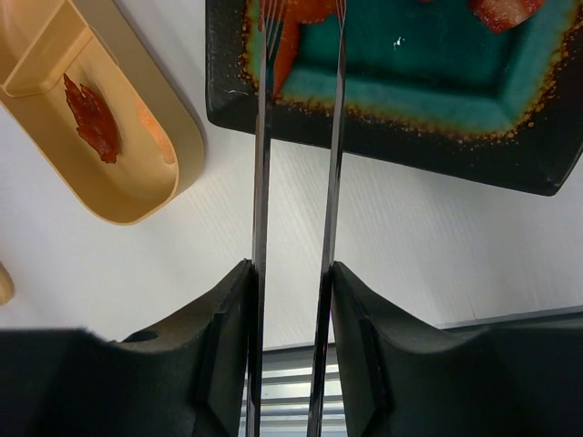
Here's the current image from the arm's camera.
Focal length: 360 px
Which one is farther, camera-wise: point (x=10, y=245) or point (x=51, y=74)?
point (x=10, y=245)
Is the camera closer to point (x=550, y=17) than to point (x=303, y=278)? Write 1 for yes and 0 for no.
1
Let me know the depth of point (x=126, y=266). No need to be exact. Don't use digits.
thirty-five centimetres
